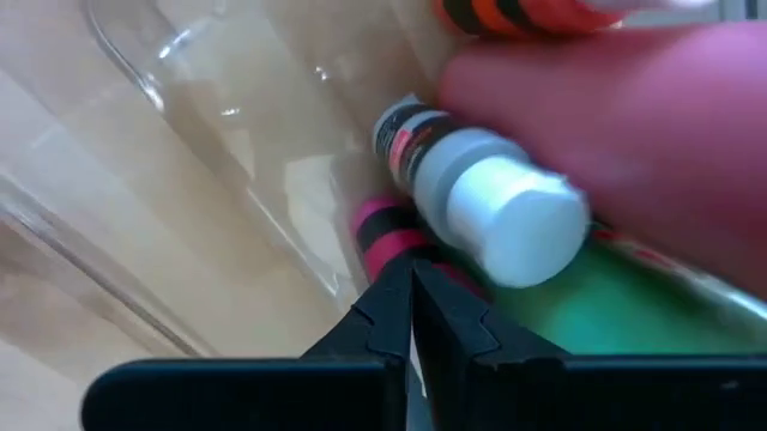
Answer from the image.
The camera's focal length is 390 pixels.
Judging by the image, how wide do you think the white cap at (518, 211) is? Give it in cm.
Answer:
2.9 centimeters.
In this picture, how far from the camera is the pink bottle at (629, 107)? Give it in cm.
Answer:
8.1 centimeters.
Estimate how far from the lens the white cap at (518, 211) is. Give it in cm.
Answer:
8.8 centimeters.
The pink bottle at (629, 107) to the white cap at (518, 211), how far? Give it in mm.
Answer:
31 millimeters.
